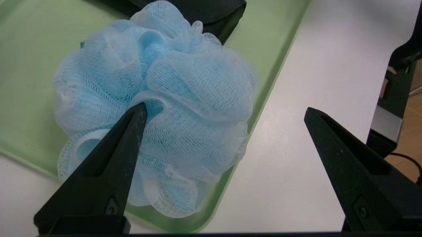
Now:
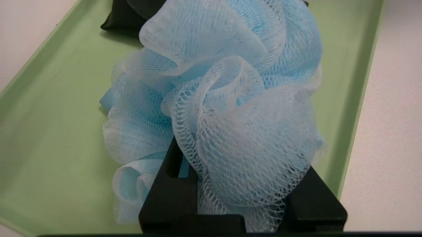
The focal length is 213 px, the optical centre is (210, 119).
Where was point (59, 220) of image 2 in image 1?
[27, 144]
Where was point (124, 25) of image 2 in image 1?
out of view
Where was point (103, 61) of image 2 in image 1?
[71, 17]
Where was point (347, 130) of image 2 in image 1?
[264, 100]
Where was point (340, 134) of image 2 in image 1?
[258, 102]
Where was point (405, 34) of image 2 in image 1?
[320, 36]
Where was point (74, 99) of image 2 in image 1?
[42, 47]
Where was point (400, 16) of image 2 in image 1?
[320, 22]
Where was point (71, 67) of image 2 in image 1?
[40, 18]
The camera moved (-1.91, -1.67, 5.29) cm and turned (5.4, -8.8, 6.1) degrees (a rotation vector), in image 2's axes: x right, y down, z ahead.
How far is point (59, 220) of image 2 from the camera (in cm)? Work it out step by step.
In image 1: (27, 144)
Lens distortion: small
With the camera's turn undone = (27, 144) rotated by (-5.4, 8.8, -6.1) degrees = (79, 177)
Disparity in y = 177 - 220 = -43 px
Pixels from centre = 177 - 119 = 58 px
Depth = (focal length * move down - pixels from centre * move ahead) / disparity = (213 * (-1.67) - 58 * 5.29) / (-43) = (-355.71 - 306.82) / (-43) = -662.53 / (-43) = 15.4 cm
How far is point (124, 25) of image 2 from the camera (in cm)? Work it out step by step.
In image 1: out of view, so can't triangulate
Depth: about 18.4 cm
